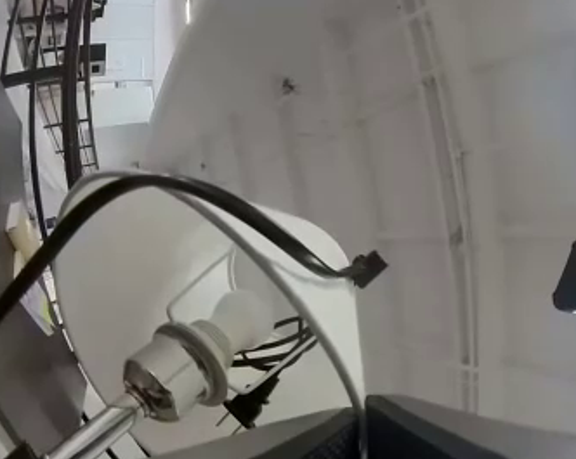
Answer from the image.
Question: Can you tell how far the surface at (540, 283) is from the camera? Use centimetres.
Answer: It's roughly 145.6 centimetres from the lens.

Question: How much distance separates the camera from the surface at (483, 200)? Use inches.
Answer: 70.1 inches or so.

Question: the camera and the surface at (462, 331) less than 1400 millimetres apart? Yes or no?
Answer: No

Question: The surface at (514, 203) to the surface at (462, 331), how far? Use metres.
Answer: Just about 1.340 metres.

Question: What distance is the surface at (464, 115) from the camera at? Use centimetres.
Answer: Roughly 179.4 centimetres.

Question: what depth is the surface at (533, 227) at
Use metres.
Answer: Roughly 1.477 metres.

